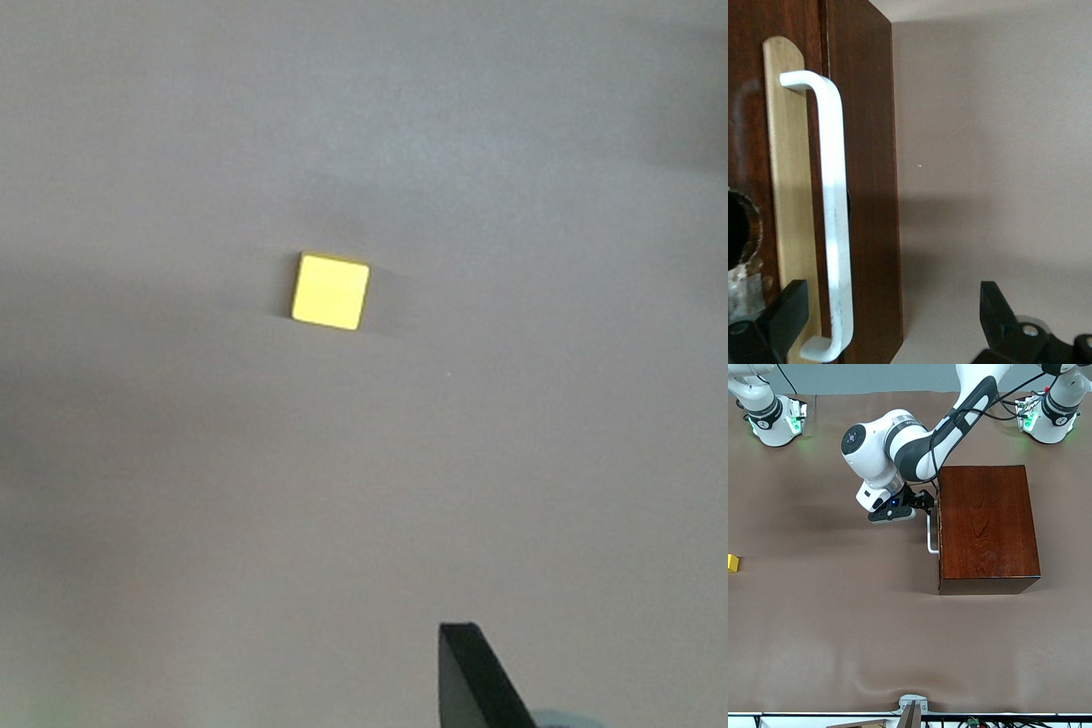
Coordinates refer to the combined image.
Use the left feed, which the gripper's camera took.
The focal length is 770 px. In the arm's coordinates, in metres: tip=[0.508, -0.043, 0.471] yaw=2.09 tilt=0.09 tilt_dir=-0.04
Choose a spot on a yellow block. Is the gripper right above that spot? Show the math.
Yellow block: at (330, 294)
Spot straight below the gripper: (273, 323)
Error right in the picture ≈ 0.045 m
Error up in the picture ≈ 0.028 m
Picture right, in the arm's axes = (cos(yaw), sin(yaw)) = (cos(2.09), sin(2.09)) = (-0.496, 0.868)
Picture up, in the arm's axes = (-sin(yaw), cos(yaw)) = (-0.868, -0.496)
Move = error right · picture right + error up · picture up = 0.045 · (-0.496, 0.868) + 0.028 · (-0.868, -0.496) = (-0.047, 0.025) m
Target = tip + move = (0.508, -0.043) + (-0.047, 0.025) = (0.461, -0.018) m
Distance to move = √((-0.047)² + 0.025²) = 0.053 m
Lined up (within 0.02 m)? 0.053 ≥ 0.02, so no
